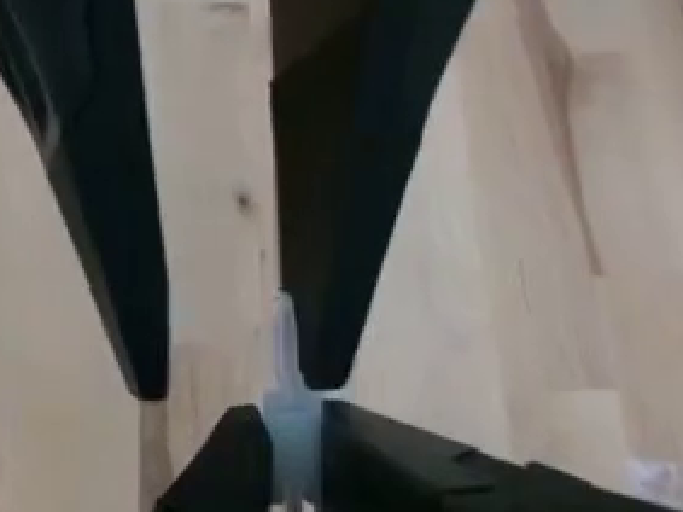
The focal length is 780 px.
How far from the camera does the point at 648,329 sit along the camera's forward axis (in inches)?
12.73

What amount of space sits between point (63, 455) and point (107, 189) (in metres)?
0.180

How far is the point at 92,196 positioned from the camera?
95mm

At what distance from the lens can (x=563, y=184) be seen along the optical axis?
1.128 feet

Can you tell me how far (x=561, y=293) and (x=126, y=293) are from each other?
0.814 feet

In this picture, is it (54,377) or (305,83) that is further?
(54,377)

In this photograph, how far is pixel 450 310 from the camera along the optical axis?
30.6 cm

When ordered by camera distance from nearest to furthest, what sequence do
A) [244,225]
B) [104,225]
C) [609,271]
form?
[104,225]
[244,225]
[609,271]

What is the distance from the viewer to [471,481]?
6.7cm

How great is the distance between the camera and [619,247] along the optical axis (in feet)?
1.104

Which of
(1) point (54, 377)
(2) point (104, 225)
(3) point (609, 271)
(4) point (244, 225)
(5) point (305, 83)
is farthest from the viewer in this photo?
(3) point (609, 271)

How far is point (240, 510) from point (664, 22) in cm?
38.6

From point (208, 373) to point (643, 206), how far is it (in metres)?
0.194

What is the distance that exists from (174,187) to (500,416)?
0.148 meters

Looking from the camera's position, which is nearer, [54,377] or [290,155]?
[290,155]

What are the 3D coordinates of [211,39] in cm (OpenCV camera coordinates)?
(-5.6, -9.2, 33.4)

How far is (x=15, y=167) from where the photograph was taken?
0.942 feet

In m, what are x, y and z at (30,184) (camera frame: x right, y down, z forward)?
(-0.119, -0.028, 0.286)

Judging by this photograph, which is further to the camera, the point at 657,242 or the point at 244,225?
the point at 657,242

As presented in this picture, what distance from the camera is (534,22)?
379 mm

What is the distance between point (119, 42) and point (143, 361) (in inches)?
1.61

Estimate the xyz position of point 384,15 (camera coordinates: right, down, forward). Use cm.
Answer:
(0.5, -3.1, 10.6)

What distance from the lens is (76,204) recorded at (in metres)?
0.096
